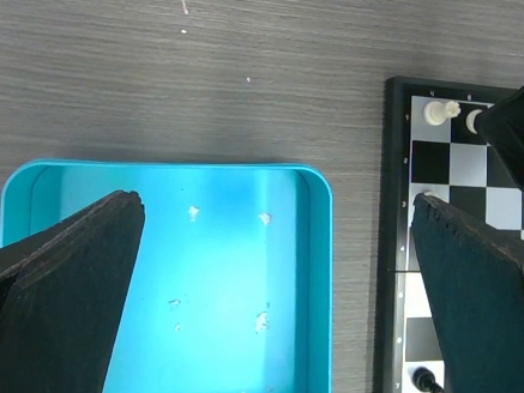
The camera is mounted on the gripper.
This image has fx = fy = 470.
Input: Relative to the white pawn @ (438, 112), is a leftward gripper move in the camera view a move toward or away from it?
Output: away from
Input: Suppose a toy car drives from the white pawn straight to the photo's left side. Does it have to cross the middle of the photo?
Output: yes
